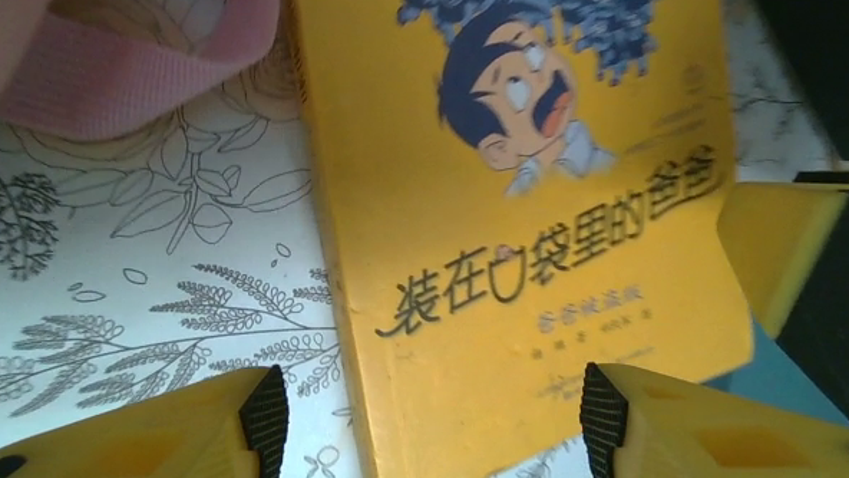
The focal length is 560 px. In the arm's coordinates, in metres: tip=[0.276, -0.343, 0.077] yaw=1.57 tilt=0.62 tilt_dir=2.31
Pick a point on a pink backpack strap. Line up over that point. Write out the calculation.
Pink backpack strap: pixel (254, 2)
Where the gripper would land: (336, 314)
Offset right in the image ≈ -0.019 m
Offset up in the image ≈ 0.075 m
Image right, in the arm's axes = (cos(yaw), sin(yaw)) = (cos(1.57), sin(1.57)) = (0.001, 1.000)
Image up, in the arm's axes = (-sin(yaw), cos(yaw)) = (-1.000, 0.001)
Move = offset right * image right + offset up * image up = -0.019 * (0.001, 1.000) + 0.075 * (-1.000, 0.001) = (-0.075, -0.019) m
New position = tip + move = (0.276, -0.343) + (-0.075, -0.019) = (0.201, -0.362) m
Length of the move = sqrt((-0.075)^2 + (-0.019)^2) = 0.077 m
Lined up already (within 0.02 m)? 0.077 >= 0.02, so no
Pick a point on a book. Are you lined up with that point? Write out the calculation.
Book: pixel (521, 200)
Where the gripper would land: (336, 314)
Offset right in the image ≈ 0.053 m
Offset up in the image ≈ 0.027 m
Image right, in the arm's axes = (cos(yaw), sin(yaw)) = (cos(1.57), sin(1.57)) = (0.001, 1.000)
Image up, in the arm's axes = (-sin(yaw), cos(yaw)) = (-1.000, 0.001)
Move = offset right * image right + offset up * image up = 0.053 * (0.001, 1.000) + 0.027 * (-1.000, 0.001) = (-0.027, 0.053) m
New position = tip + move = (0.276, -0.343) + (-0.027, 0.053) = (0.249, -0.290) m
Length of the move = sqrt((-0.027)^2 + 0.053^2) = 0.059 m
Lined up (within 0.02 m)? 0.059 >= 0.02, so no
